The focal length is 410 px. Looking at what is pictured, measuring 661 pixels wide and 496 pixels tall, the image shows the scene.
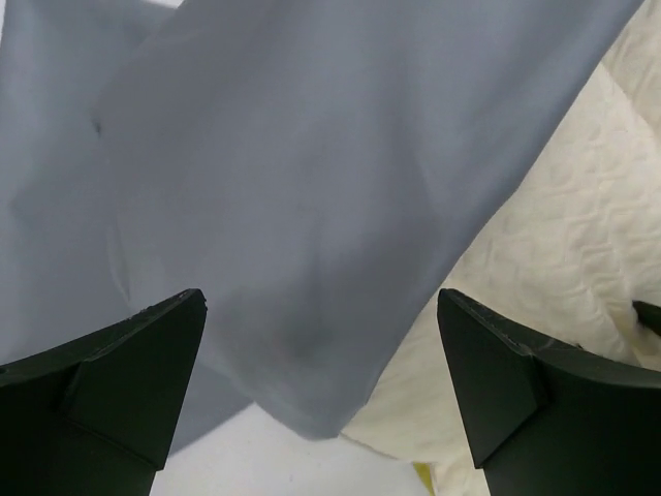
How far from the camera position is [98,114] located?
0.32m

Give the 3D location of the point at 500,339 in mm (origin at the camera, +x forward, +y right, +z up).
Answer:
(93, 39, -20)

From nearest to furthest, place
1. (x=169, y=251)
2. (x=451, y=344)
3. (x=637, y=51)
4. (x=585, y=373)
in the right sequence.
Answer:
1. (x=585, y=373)
2. (x=451, y=344)
3. (x=637, y=51)
4. (x=169, y=251)

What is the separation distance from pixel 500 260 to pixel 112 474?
0.25m

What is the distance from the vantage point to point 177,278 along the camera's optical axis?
1.009ft

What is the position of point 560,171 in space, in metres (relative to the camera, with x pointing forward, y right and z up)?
(0.258, 0.146, 0.053)

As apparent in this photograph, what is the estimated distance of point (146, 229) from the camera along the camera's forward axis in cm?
31.4

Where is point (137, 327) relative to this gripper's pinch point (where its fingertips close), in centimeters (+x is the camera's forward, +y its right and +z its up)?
(-4.5, -4.5, -0.3)

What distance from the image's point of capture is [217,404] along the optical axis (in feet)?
1.11

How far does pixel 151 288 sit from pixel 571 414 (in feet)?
1.02

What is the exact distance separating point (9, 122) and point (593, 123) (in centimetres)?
45.0

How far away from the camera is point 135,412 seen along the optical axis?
99 mm

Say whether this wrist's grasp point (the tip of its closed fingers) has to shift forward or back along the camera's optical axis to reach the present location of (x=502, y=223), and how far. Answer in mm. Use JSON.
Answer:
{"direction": "forward", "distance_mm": 119}

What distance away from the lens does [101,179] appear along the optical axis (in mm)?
327

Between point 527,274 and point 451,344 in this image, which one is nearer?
point 451,344

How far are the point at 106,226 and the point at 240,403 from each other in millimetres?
181

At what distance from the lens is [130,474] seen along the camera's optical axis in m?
0.10

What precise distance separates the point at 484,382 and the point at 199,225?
0.802 feet

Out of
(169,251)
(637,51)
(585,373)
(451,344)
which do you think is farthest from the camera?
(169,251)

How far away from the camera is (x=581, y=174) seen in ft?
0.84

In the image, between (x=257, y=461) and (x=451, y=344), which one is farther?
(x=257, y=461)

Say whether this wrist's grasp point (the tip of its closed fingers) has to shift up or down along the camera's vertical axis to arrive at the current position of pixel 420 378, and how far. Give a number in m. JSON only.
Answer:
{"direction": "down", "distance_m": 0.074}

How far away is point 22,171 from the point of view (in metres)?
0.34

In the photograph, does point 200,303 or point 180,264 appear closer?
point 200,303

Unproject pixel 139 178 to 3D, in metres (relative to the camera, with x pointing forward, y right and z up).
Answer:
(0.312, -0.150, 0.059)

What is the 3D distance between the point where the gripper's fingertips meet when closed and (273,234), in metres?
0.14

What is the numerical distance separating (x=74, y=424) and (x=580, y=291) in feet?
0.92
